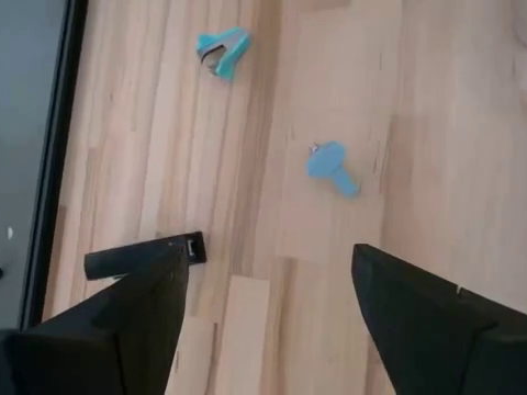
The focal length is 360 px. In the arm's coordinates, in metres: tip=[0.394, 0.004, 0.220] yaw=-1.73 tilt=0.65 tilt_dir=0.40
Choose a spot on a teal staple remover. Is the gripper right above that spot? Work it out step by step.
Teal staple remover: at (222, 47)
Going straight down, the gripper lands at: (350, 267)
Offset right in the picture ≈ -0.113 m
Offset up in the picture ≈ 0.228 m
Picture right, in the arm's axes = (cos(yaw), sin(yaw)) = (cos(-1.73), sin(-1.73)) = (-0.159, -0.987)
Picture up, in the arm's axes = (-sin(yaw), cos(yaw)) = (0.987, -0.159)
Move = offset right · picture right + offset up · picture up = -0.113 · (-0.159, -0.987) + 0.228 · (0.987, -0.159) = (0.243, 0.075) m
New position = tip + move = (0.394, 0.004) + (0.243, 0.075) = (0.637, 0.079) m
Distance to move = √(0.243² + 0.075²) = 0.254 m
Lined up (within 0.02 m)? 0.254 ≥ 0.02, so no
